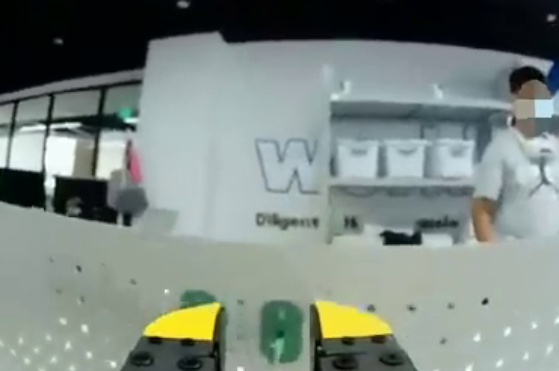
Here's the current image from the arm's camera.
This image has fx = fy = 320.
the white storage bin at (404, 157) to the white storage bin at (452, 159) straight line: 336 mm.
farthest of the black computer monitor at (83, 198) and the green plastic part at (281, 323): The black computer monitor.
